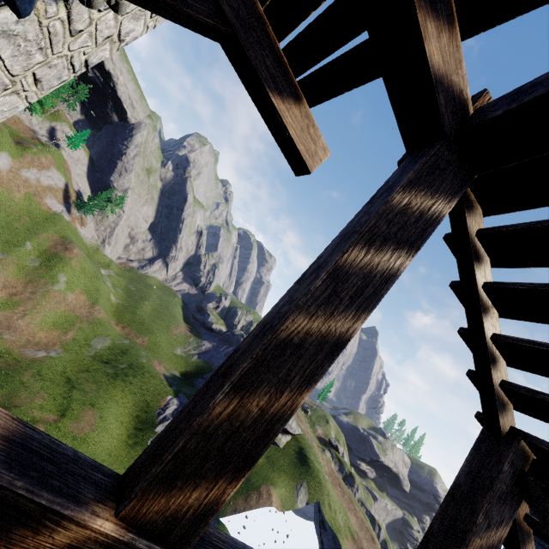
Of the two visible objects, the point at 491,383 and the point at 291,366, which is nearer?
the point at 291,366

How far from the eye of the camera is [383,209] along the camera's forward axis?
150cm

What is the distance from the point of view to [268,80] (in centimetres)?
237

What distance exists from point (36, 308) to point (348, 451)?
7913 cm

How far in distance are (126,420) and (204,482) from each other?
45371mm

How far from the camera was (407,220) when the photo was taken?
156 cm

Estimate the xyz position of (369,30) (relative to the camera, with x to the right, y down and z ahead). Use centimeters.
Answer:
(52, -134, 151)

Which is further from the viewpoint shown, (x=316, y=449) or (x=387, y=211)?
(x=316, y=449)

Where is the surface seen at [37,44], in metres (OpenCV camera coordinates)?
(-2.74, -2.66, 3.17)

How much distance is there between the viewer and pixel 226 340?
231ft

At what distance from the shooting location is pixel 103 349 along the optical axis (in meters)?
44.2

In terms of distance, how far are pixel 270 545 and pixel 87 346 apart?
119ft

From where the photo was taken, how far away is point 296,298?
4.50 feet

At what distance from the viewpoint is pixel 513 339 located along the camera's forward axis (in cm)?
187

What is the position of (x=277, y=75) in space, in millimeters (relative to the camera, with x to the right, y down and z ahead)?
(26, -1735, 2398)

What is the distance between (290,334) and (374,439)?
94441 mm

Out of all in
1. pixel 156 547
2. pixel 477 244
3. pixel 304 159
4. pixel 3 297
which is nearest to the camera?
pixel 156 547

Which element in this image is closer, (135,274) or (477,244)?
(477,244)

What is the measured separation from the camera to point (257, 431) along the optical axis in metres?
1.24

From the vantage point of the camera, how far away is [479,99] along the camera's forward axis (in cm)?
179

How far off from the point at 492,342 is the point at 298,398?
5.34 ft

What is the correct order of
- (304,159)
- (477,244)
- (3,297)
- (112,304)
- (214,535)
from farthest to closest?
(112,304)
(3,297)
(304,159)
(477,244)
(214,535)

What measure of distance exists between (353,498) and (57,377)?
168ft
